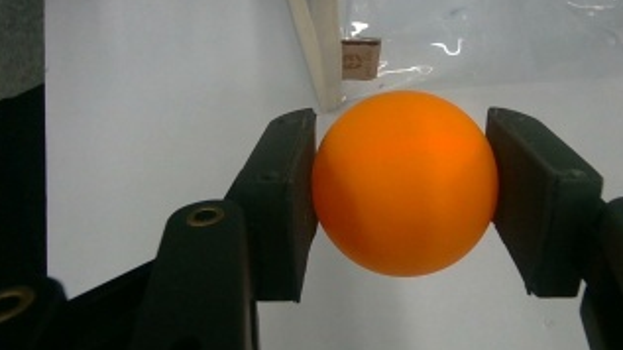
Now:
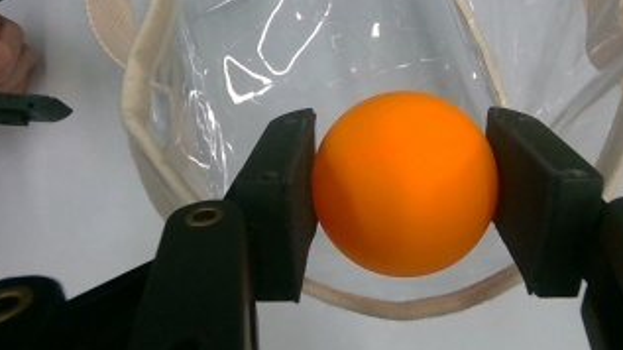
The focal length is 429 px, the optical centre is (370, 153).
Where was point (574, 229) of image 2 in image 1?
on the gripper
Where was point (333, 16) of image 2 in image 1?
out of view
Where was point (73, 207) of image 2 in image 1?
[152, 45]
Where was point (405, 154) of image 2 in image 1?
moved
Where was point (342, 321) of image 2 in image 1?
hidden
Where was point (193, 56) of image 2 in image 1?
out of view
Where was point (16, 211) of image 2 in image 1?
[88, 48]
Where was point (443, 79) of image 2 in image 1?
out of view
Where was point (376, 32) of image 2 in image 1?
out of view
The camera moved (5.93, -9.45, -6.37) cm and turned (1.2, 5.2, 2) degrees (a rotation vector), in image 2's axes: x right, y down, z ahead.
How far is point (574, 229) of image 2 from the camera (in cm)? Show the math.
Same point in image 1: it moves with the camera, so can't triangulate
Depth by eye ~ 7.8 cm
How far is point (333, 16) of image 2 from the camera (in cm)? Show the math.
Same point in image 1: out of view, so can't triangulate
Depth by eye ~ 35.5 cm
